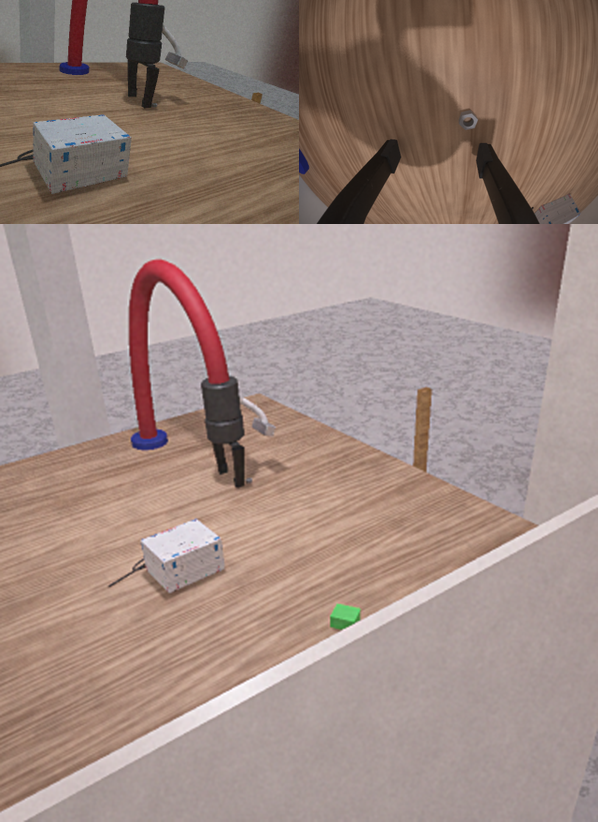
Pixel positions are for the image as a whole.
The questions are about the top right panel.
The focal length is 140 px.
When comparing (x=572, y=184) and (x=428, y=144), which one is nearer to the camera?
(x=428, y=144)

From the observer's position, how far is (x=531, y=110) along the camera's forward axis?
0.345ft

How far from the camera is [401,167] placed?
5.25 inches

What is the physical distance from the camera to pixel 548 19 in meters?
0.07

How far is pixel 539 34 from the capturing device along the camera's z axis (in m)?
0.08

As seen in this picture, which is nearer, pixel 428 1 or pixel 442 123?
pixel 428 1

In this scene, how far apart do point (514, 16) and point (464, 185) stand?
0.569ft

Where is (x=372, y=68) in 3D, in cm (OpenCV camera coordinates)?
(-6.0, -3.4, 9.2)

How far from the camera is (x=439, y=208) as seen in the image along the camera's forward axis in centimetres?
17.1

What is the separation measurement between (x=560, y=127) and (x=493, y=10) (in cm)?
13.0

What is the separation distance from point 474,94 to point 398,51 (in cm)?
6.5

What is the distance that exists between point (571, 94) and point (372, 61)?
0.18 metres

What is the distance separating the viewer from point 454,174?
136 millimetres

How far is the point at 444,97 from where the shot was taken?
0.334ft

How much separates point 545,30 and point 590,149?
204 millimetres

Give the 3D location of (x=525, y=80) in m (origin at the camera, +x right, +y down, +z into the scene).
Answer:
(0.061, -0.025, 0.095)

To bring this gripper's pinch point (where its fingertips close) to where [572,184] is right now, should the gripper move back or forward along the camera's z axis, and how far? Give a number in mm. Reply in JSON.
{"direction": "forward", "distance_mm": 54}

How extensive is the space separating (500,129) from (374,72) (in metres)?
0.11

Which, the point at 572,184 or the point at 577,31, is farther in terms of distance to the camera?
the point at 572,184

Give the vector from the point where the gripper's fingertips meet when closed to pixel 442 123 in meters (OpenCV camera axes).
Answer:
(0.005, -0.025, -0.004)

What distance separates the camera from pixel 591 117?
0.352 feet

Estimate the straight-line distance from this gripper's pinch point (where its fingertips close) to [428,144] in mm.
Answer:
11

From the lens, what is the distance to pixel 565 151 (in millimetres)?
127

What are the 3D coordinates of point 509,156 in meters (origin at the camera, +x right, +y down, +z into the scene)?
(0.063, 0.046, 0.126)
